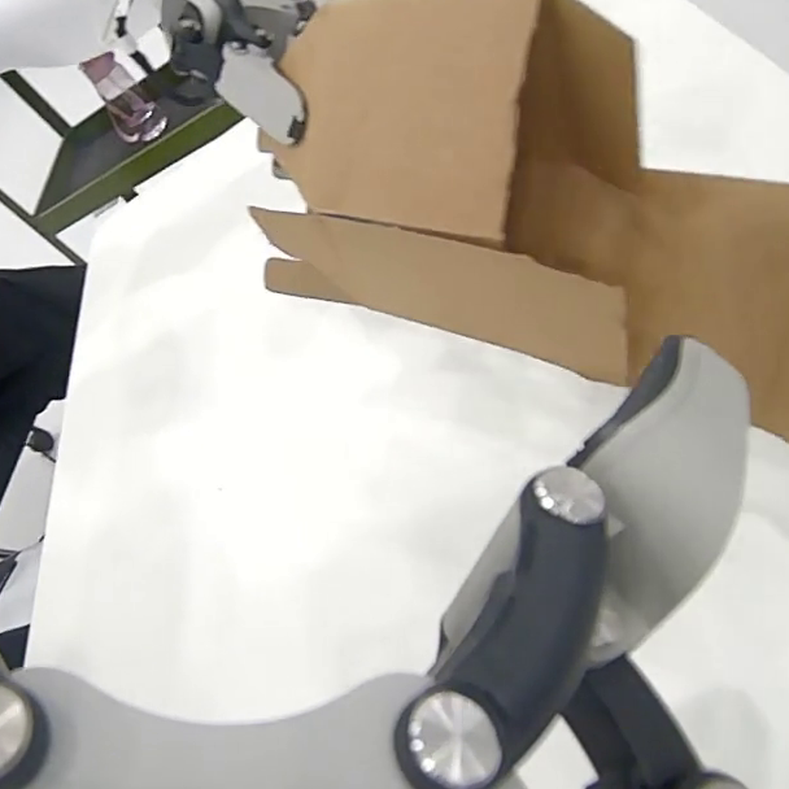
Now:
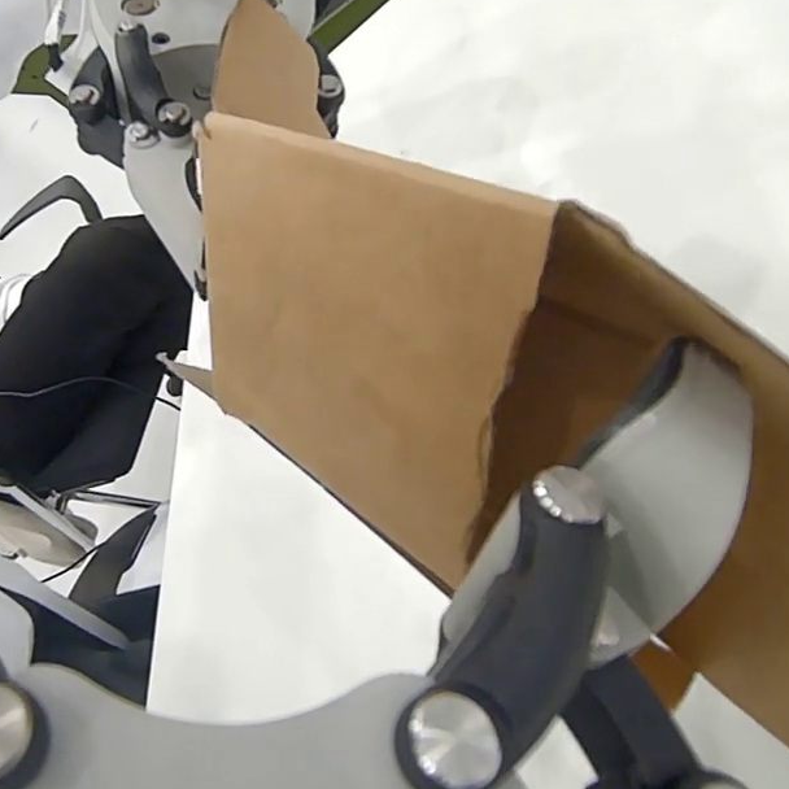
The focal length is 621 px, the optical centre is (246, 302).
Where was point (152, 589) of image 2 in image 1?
[21, 629]
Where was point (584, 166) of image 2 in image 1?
hidden
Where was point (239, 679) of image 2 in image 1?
[112, 665]
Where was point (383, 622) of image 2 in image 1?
[236, 596]
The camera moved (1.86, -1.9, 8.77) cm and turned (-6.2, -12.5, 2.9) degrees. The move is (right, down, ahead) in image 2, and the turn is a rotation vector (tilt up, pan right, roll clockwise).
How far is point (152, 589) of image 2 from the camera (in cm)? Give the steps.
Same point in image 1: (21, 629)
Lens distortion: too large to triangulate
Depth ≈ 78.2 cm
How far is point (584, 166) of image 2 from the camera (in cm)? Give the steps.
Same point in image 1: hidden, so can't triangulate
Depth ≈ 31.6 cm
